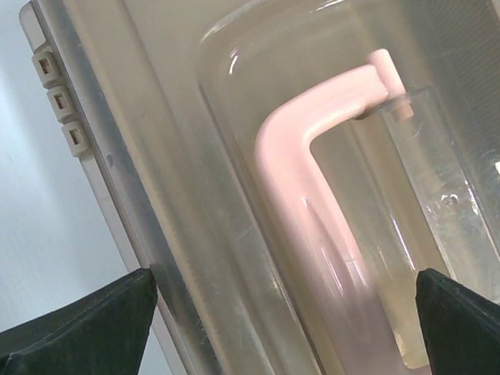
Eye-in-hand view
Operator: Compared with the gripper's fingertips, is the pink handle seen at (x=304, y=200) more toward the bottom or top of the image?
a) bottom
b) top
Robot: b)
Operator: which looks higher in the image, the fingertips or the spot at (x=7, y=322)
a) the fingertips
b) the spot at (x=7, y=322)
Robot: a)
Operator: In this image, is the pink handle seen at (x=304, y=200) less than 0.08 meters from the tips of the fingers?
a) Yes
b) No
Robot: a)
